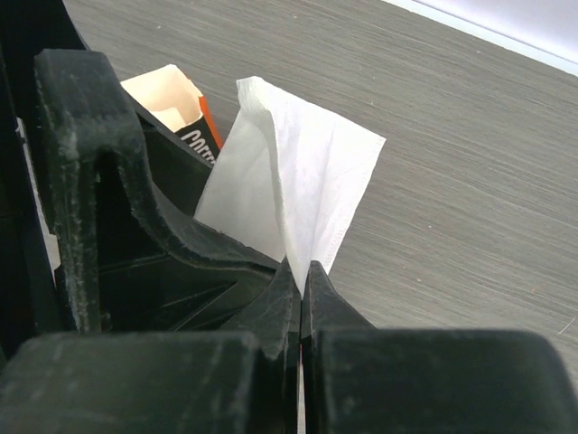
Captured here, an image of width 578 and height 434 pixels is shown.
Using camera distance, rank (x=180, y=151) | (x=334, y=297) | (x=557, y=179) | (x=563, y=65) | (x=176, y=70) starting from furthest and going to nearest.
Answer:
(x=563, y=65) → (x=557, y=179) → (x=176, y=70) → (x=180, y=151) → (x=334, y=297)

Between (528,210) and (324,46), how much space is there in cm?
32.5

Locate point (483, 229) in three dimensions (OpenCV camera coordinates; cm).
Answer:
(23.1, 1.4, 45.0)

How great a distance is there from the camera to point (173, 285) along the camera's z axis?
0.116 metres

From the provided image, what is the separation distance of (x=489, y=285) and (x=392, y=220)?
0.134 meters

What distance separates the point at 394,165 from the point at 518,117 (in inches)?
6.99

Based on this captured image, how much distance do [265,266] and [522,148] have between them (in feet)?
1.514

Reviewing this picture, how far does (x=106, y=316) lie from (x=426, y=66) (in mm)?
499

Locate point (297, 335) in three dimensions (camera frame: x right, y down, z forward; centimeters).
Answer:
(0.2, 2.4, 8.0)

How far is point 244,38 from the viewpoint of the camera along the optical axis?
0.502 metres

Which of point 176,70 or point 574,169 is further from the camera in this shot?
point 574,169

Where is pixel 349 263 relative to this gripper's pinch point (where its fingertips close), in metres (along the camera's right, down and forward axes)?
(0.064, 0.033, 0.294)

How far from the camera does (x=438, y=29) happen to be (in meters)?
0.505

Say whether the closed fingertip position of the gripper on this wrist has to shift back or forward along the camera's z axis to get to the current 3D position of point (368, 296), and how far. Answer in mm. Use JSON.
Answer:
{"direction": "forward", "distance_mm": 286}

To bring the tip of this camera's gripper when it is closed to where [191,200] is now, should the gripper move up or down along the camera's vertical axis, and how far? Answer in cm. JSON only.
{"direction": "up", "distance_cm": 2.7}

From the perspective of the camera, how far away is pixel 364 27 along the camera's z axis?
0.505 m

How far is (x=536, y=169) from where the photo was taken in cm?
46.5

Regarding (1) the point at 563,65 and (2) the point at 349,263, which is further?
(1) the point at 563,65

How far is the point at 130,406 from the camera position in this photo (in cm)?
3.1

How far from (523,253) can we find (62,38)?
1.593 ft

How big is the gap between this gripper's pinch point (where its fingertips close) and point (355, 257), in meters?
0.305

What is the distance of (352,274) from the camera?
1.445ft

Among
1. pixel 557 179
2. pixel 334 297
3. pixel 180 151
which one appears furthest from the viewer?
pixel 557 179

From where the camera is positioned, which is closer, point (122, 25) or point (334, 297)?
point (334, 297)

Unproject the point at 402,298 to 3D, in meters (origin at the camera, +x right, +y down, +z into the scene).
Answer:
(0.129, 0.093, 0.435)

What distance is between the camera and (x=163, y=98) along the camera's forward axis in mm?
356

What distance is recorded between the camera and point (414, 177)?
18.25 inches
